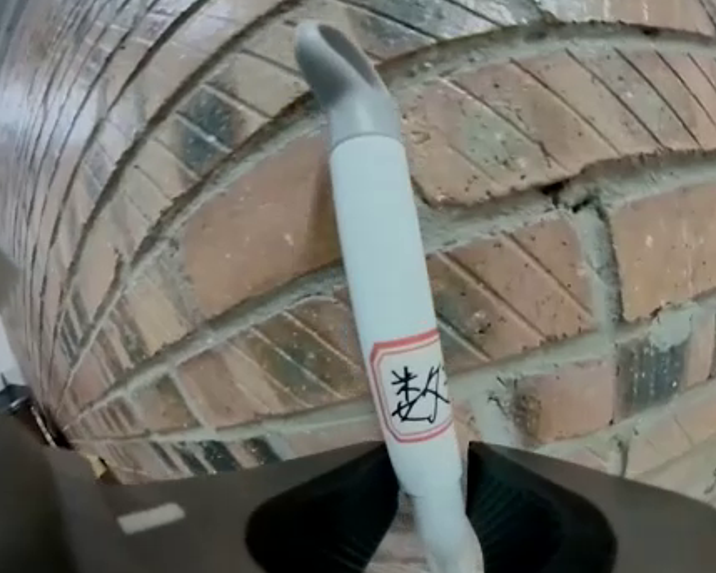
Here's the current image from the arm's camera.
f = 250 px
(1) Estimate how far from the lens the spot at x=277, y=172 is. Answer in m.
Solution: 0.099
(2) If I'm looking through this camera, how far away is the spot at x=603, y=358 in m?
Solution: 0.068
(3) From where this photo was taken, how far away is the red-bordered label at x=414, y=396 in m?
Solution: 0.066
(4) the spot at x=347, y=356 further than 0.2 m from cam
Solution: No.
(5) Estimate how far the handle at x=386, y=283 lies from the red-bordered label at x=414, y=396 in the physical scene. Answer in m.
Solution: 0.033
